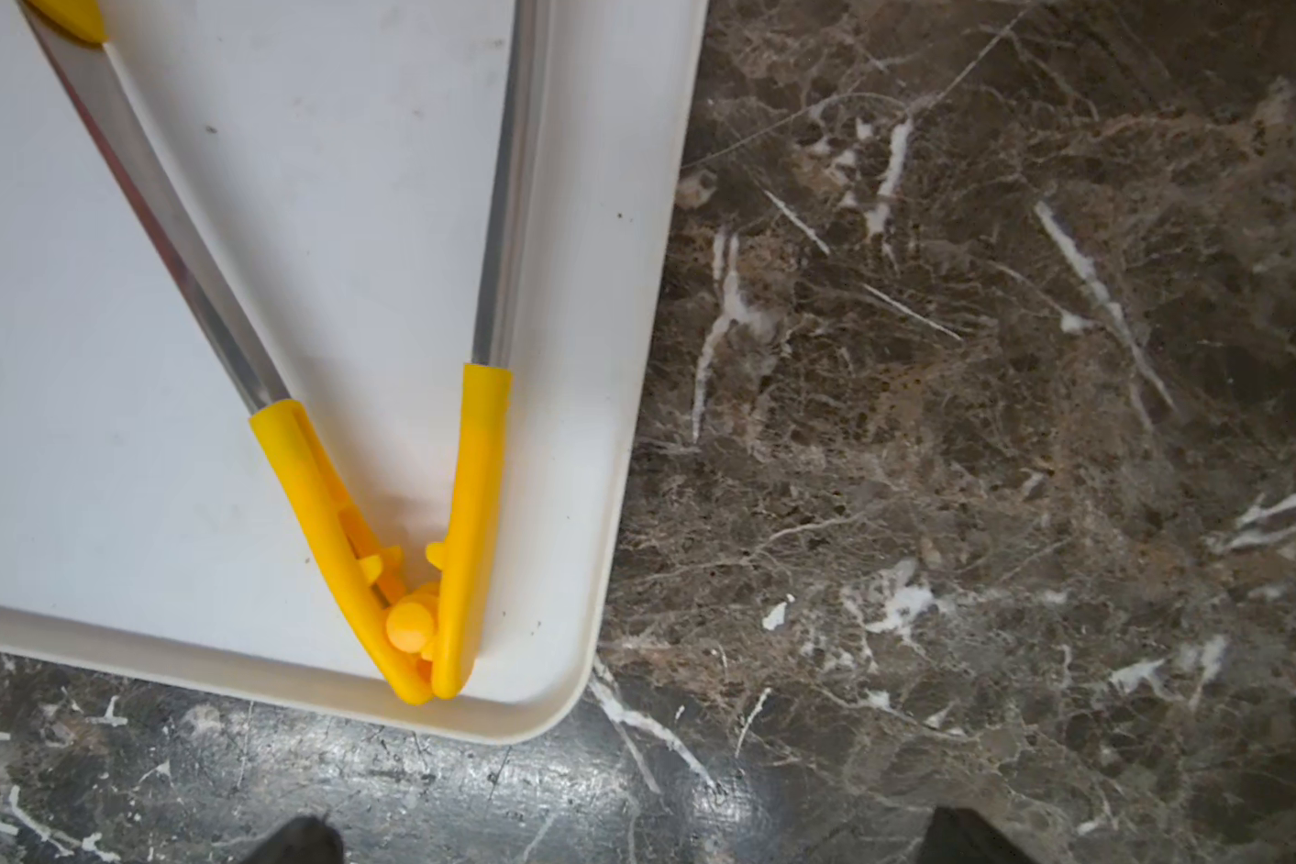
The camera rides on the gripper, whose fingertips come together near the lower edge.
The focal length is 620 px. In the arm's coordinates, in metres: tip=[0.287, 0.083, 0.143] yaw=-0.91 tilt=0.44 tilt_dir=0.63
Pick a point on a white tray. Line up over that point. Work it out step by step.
White tray: at (61, 514)
Where the gripper would land: (630, 632)
Error right in the image ≈ -0.207 m
Error up in the image ≈ 0.040 m
Image right, in the arm's axes = (cos(yaw), sin(yaw)) = (cos(-0.91), sin(-0.91)) = (0.614, -0.790)
Image up, in the arm's axes = (-sin(yaw), cos(yaw)) = (0.790, 0.614)
Move = error right · image right + error up · image up = -0.207 · (0.614, -0.790) + 0.040 · (0.790, 0.614) = (-0.095, 0.188) m
Target = tip + move = (0.287, 0.083) + (-0.095, 0.188) = (0.192, 0.271) m
Length of the move = √((-0.095)² + 0.188²) = 0.211 m
Lined up already (within 0.02 m)? 0.211 ≥ 0.02, so no
